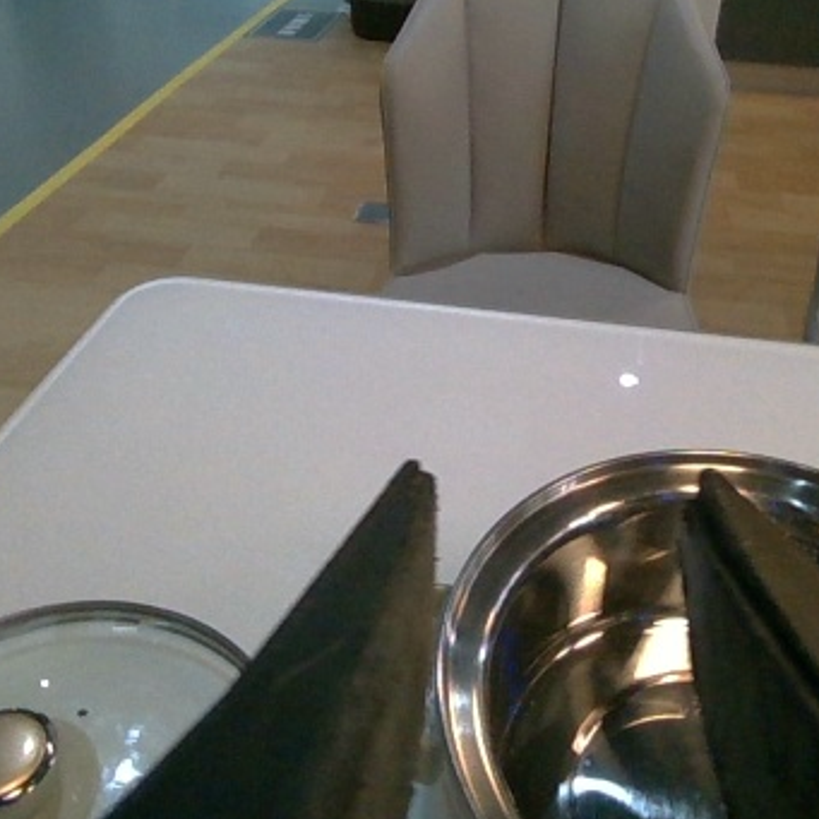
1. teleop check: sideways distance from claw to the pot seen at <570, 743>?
Right 0.036 m.
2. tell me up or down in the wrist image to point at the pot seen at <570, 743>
Down.
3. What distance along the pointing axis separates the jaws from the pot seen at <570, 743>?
0.186 m.
